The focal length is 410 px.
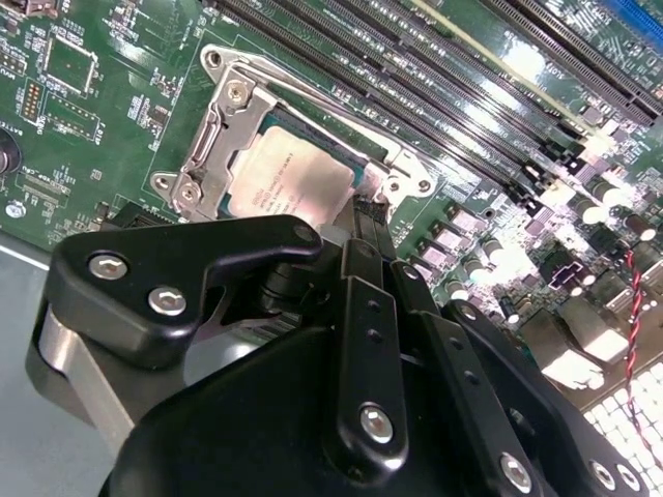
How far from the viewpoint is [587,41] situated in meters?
0.140

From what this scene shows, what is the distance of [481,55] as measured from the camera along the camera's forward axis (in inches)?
5.62

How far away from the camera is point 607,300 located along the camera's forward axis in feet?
0.597

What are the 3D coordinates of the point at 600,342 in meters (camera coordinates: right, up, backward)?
(0.117, -0.042, -0.176)

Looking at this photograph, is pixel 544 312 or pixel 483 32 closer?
pixel 483 32

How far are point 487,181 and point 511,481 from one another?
5.02 inches

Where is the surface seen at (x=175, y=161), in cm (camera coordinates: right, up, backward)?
(-6.3, 3.4, -16.7)

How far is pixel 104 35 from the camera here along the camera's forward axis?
0.472 feet

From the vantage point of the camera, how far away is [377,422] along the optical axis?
2.58 inches

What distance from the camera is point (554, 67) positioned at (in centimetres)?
14.5

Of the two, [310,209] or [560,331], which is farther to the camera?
[560,331]

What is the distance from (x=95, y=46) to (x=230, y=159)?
6.1 centimetres

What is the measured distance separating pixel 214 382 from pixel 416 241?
0.132 meters

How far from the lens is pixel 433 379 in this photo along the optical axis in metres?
0.087

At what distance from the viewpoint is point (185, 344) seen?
0.238 feet

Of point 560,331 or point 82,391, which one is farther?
point 560,331

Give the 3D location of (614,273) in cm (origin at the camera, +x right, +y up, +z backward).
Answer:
(13.0, -1.3, -18.5)

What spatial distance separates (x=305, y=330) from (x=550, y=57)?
0.429 ft

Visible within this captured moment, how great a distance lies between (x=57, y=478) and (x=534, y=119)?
0.258 metres

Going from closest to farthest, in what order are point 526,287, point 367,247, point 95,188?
point 367,247
point 95,188
point 526,287

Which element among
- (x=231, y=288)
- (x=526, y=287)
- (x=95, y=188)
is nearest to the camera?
(x=231, y=288)

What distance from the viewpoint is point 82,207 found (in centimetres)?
18.0

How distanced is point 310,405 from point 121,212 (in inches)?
5.34
